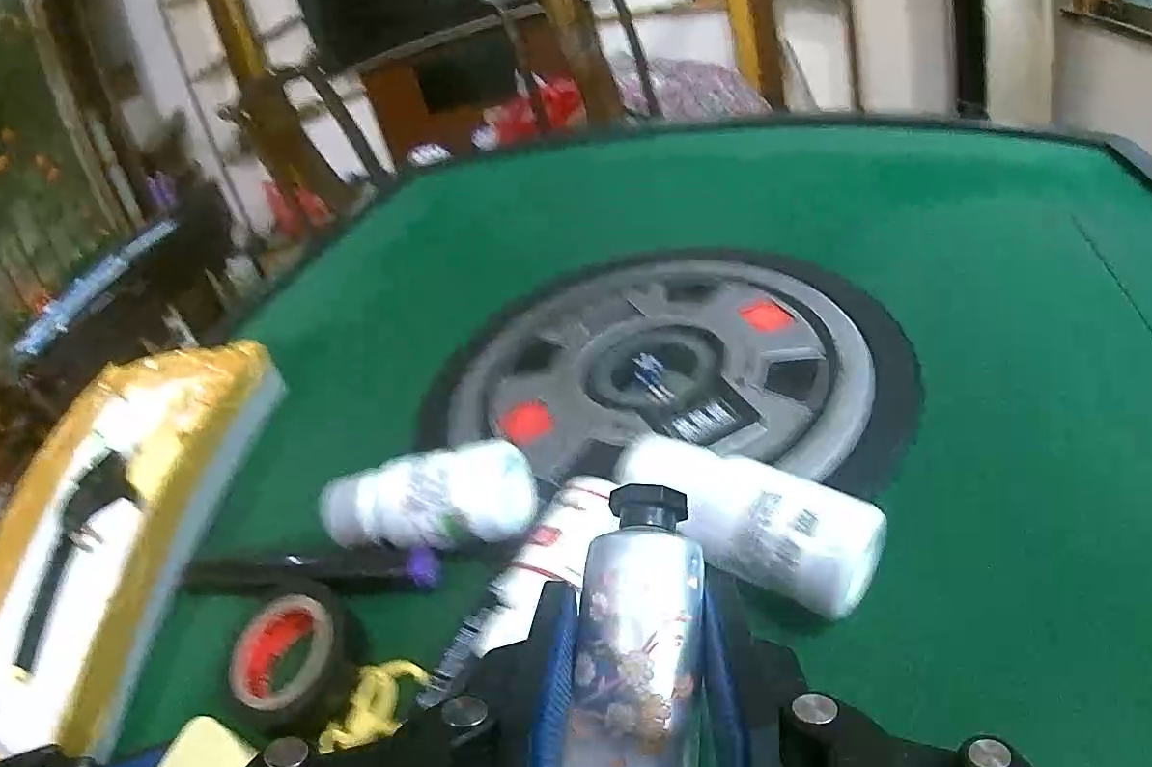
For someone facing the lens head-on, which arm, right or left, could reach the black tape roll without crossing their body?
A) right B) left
A
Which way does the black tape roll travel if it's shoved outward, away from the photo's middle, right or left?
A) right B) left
B
